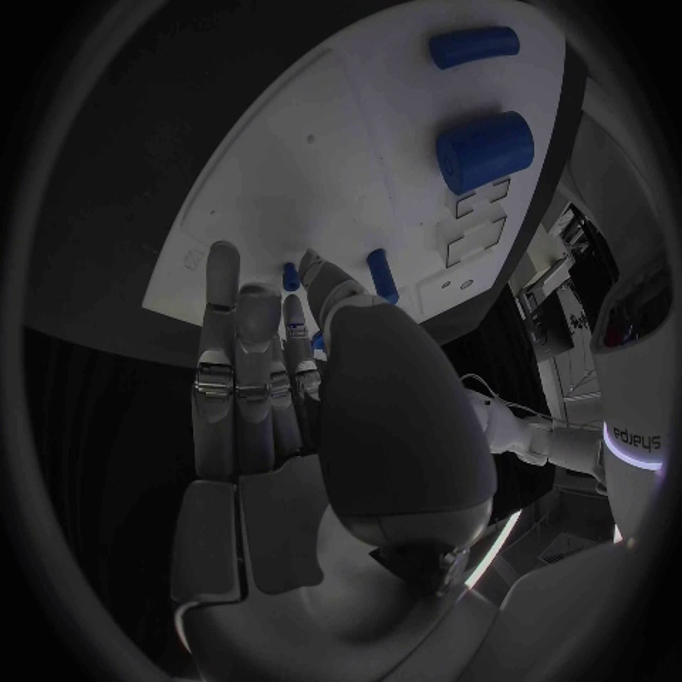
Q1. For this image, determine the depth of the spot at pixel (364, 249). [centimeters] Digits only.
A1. 14.5

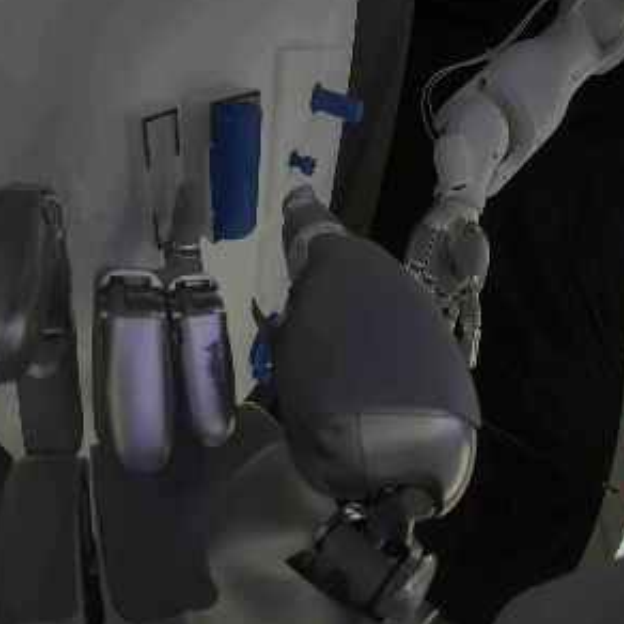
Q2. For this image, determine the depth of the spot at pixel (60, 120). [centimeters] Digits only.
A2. 6.6

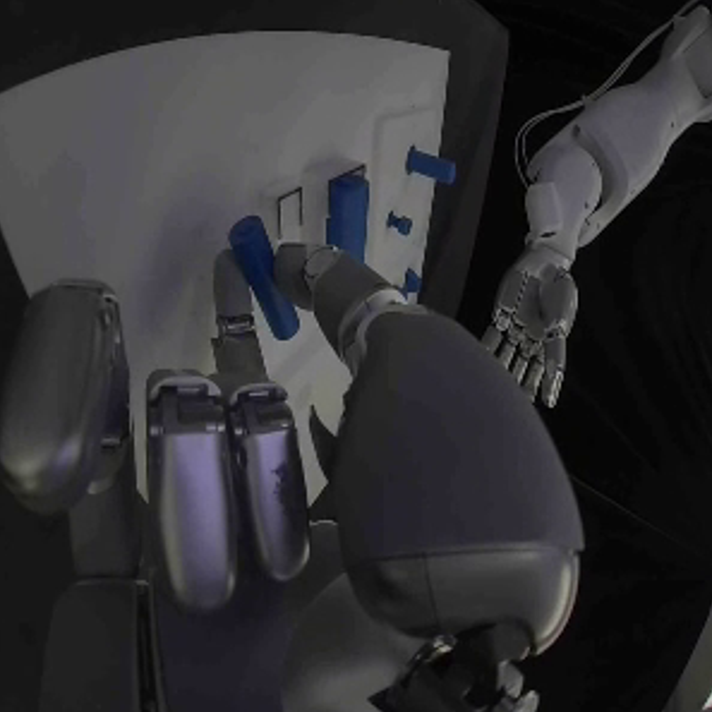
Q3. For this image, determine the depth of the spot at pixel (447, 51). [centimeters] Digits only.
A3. 28.8

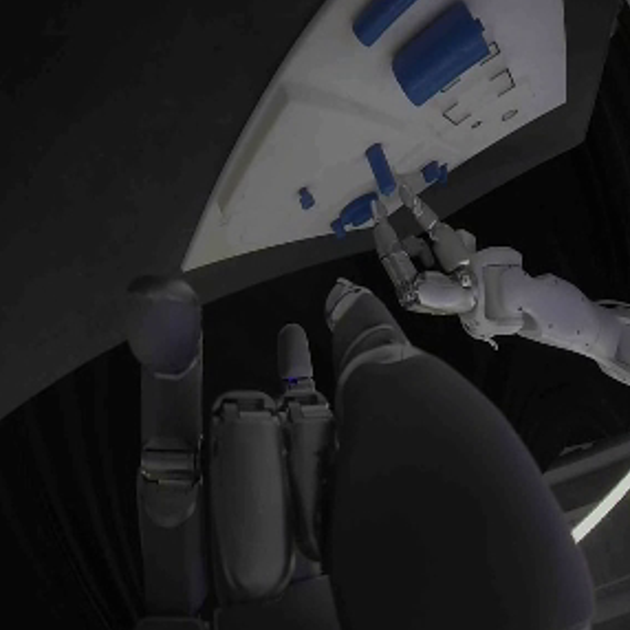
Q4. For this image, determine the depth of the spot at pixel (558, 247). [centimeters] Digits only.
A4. 94.2

